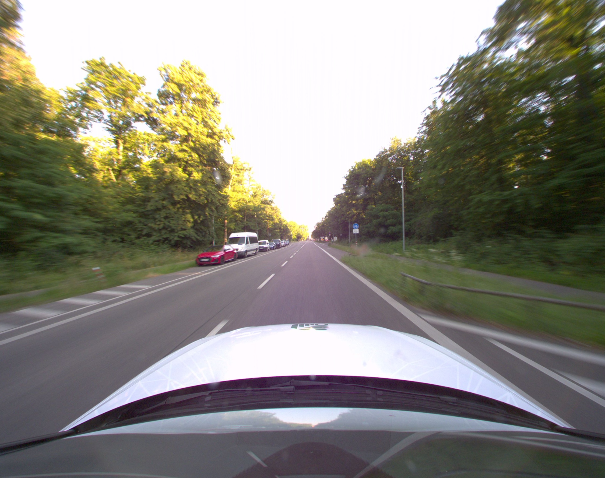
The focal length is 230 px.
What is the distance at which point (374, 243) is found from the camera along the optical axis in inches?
1343

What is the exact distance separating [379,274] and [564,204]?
11.2 meters

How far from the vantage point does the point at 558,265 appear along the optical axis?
27.5 ft

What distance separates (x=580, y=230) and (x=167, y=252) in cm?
2548

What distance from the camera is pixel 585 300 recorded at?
468cm

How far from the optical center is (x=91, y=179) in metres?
19.2

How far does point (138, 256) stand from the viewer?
16.7m

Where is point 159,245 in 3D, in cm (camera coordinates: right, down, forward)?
(-1292, 71, 1981)

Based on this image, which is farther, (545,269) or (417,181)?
(417,181)

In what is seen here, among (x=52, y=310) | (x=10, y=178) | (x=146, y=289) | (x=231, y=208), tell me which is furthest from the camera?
(x=231, y=208)

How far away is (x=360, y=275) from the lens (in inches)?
360

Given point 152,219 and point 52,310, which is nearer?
point 52,310

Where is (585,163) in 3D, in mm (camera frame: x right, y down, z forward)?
(13151, -3464, 10671)

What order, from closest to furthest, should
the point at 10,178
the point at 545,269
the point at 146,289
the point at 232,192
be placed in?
the point at 146,289
the point at 545,269
the point at 10,178
the point at 232,192

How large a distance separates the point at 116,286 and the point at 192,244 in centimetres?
1878

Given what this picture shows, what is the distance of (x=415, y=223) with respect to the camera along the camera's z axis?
2459 centimetres

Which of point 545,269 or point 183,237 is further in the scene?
point 183,237

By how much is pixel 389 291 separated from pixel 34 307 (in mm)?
9778

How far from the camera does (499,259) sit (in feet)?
37.2

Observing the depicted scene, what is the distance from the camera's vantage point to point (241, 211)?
154 feet

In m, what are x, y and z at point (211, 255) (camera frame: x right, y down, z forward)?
(-6.53, 1.19, 15.58)

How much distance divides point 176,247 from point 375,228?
2639cm

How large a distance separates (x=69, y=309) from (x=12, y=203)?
9.98 m
